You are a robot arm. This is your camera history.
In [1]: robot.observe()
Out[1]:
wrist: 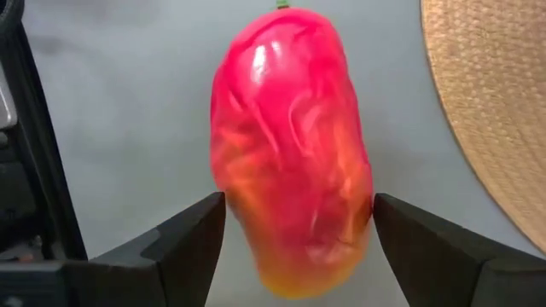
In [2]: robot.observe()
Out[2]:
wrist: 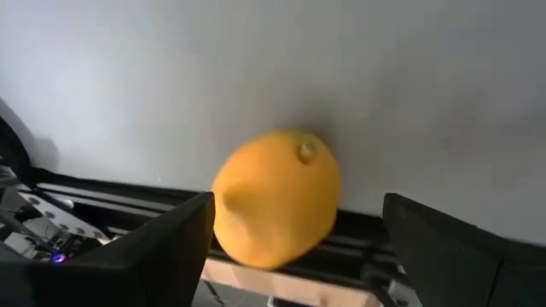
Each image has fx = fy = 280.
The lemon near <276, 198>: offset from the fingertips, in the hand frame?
0.4 inches left, 0.1 inches up and 0.1 inches back
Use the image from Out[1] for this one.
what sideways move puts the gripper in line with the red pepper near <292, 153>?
0.2 inches left
